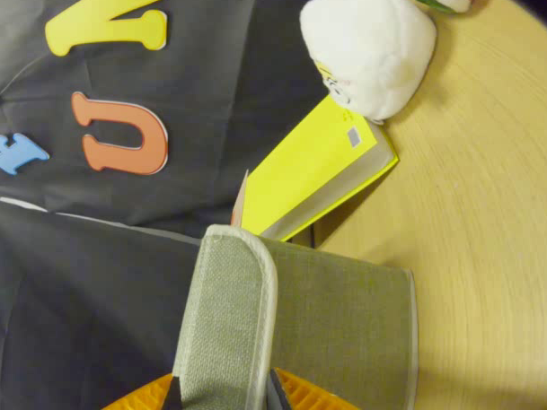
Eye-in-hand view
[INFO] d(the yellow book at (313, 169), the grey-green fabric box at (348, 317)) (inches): 8.7
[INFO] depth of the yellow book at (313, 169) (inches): 13.5
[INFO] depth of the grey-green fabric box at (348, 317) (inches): 6.3
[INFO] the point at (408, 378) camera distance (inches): 5.8
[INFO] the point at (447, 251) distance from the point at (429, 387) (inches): 4.3
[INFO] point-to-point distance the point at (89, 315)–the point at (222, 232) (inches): 38.6
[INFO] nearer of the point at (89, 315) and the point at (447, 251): point at (447, 251)
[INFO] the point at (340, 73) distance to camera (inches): 9.6
